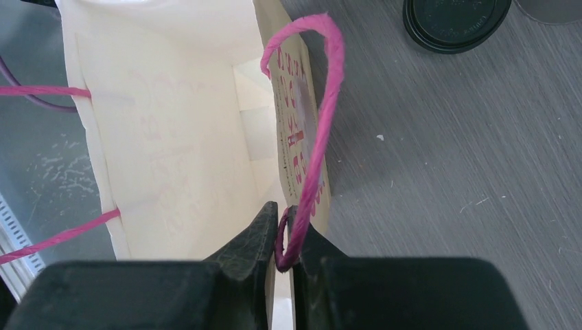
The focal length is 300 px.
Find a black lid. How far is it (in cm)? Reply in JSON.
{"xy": [449, 25], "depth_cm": 26.7}
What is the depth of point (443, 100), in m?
0.371
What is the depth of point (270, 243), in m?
0.096
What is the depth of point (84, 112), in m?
0.204
